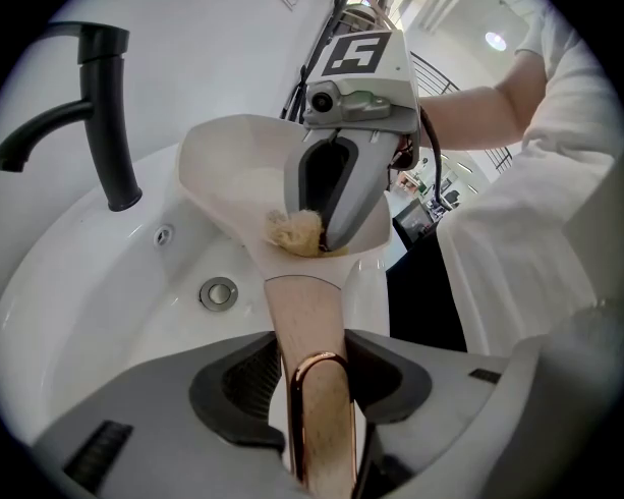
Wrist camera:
The distance from the camera to pixel 373,348 is 60 mm.
Measured in 3D, the distance from pixel 276,350 to pixel 381,188 is 130 mm.
Of pixel 276,350 and pixel 194,275, nearest the camera position is pixel 276,350.
Looking at pixel 329,193 and pixel 381,188, the camera sits closer to pixel 381,188.
From where the picture was taken, pixel 325,195 is about 142 mm away.
From the viewpoint of this photo, pixel 308,112 is 119 mm away.
